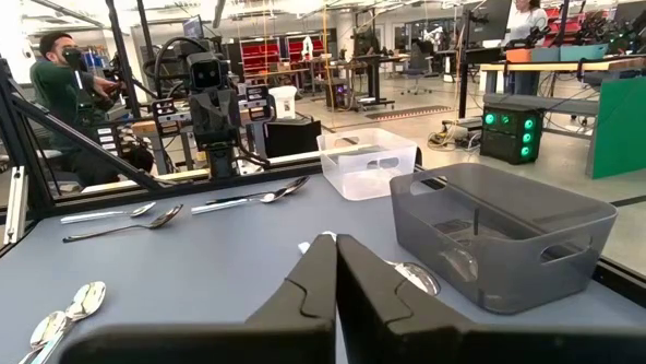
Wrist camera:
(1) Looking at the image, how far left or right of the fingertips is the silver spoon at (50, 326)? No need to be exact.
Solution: left by 26 centimeters
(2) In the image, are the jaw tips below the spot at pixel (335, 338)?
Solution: no
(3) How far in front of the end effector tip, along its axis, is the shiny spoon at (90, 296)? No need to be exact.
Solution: 24 centimeters
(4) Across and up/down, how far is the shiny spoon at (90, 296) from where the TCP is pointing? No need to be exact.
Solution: left by 25 centimeters / down by 19 centimeters
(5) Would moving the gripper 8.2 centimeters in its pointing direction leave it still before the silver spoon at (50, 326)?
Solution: yes
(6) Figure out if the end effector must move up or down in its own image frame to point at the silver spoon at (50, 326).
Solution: down
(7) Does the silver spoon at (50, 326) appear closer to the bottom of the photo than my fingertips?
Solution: yes
